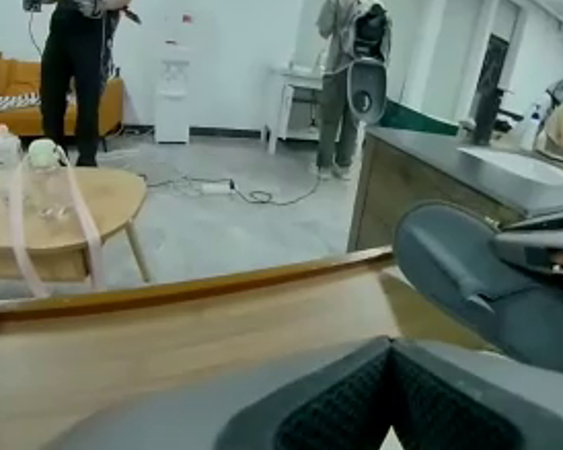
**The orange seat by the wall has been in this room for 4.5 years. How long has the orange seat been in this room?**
It has been here for 4.5 years.

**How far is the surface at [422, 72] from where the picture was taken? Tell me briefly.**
Close to 3.2 m.

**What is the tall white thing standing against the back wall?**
It looks like a water dispenser.

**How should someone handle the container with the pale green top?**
Grip it gently around its body and keep it upright in case there is liquid inside.

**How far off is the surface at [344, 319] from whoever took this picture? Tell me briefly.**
The surface at [344, 319] sits about 0.3 m away.

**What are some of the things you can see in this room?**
Sofa, wooden table, water dispenser, sink, counter, cables, people

